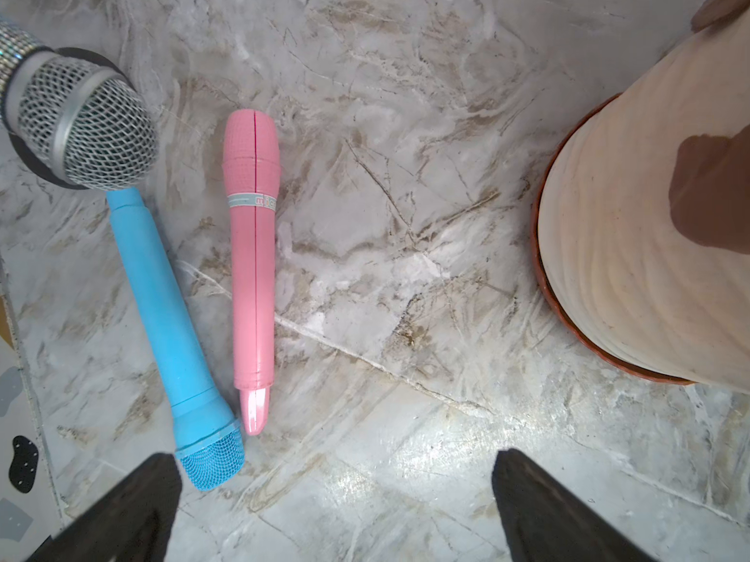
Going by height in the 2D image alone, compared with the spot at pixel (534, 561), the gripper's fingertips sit higher.
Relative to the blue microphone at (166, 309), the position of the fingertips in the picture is lower.
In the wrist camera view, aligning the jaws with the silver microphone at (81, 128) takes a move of 10.4 cm left and 8.2 cm up.
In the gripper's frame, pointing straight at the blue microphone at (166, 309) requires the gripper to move down.
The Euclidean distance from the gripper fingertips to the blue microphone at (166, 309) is 20.7 cm.
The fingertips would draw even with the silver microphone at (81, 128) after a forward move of 8.2 cm.
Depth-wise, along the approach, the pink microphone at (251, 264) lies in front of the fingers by 16.5 cm.
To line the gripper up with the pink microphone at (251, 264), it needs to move 6.6 cm left.
